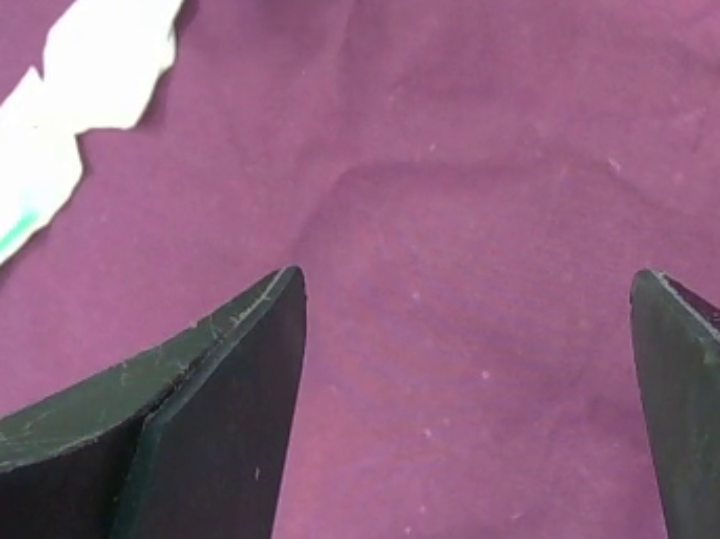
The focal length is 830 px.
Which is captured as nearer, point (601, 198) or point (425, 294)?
point (601, 198)

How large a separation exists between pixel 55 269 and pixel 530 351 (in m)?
0.201

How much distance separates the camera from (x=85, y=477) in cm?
7.2

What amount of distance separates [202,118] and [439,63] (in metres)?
0.097

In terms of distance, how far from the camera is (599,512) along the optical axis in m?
0.215

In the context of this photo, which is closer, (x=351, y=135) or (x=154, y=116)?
(x=351, y=135)

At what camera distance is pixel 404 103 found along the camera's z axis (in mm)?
253

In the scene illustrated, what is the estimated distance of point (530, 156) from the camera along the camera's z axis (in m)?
0.229

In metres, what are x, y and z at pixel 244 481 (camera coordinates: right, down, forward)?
(-0.015, 0.028, 0.117)

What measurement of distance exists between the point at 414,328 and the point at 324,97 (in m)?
0.082

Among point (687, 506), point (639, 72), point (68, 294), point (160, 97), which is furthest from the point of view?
point (68, 294)

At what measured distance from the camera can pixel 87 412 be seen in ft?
0.295

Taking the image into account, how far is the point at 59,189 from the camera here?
339mm

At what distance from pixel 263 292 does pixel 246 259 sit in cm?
15.4

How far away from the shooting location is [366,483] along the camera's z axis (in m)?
0.257

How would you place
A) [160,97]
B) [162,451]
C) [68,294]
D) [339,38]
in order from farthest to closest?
[68,294]
[160,97]
[339,38]
[162,451]

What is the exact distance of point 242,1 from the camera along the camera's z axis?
0.292 meters

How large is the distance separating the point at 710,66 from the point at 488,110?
6.5 centimetres

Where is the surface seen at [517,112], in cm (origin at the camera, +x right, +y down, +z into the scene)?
(4.5, -4.5, 23.1)

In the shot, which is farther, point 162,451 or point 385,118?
point 385,118

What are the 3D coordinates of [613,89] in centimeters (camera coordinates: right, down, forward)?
(6.9, -4.9, 21.5)

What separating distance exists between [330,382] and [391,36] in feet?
0.361

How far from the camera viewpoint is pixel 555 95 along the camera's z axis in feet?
0.738
